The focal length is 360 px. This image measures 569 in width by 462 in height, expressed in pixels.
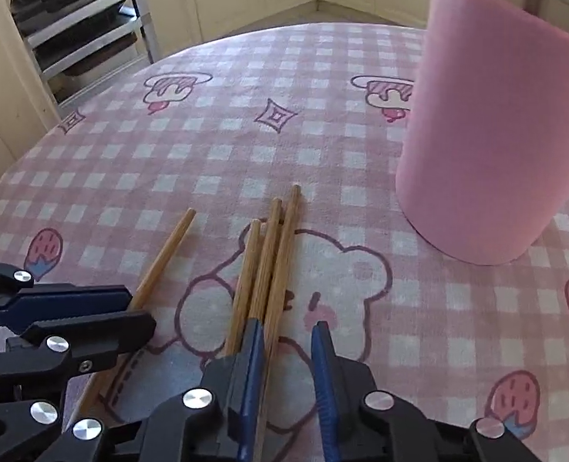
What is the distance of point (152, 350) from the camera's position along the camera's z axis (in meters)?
0.131

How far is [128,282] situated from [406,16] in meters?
1.981

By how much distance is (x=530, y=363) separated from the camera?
11.6 cm

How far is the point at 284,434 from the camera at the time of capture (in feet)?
0.365

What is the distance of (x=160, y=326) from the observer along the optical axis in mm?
137

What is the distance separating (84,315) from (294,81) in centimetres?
18.9

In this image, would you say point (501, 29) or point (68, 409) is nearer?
point (501, 29)

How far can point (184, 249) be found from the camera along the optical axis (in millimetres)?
157

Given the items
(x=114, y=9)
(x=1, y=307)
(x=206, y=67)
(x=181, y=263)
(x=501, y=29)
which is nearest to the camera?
(x=501, y=29)

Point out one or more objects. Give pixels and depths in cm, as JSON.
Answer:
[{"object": "single chopstick", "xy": [164, 259], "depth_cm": 15.1}, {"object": "metal rack", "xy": [81, 30], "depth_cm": 61.6}, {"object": "pink checked cloth", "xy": [491, 340], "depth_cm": 12.4}, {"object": "pink cylindrical holder", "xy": [515, 117], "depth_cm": 8.7}]

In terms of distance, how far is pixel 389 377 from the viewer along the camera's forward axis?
4.75 inches

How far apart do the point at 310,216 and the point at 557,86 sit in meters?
0.116

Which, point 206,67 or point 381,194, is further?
point 206,67

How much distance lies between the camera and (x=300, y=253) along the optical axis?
15.3cm

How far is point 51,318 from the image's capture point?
0.353 feet

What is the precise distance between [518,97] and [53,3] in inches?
32.24

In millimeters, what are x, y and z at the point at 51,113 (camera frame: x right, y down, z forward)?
(-238, -123, 302)

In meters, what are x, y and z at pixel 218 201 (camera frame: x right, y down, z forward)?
(-0.032, -0.014, 0.172)
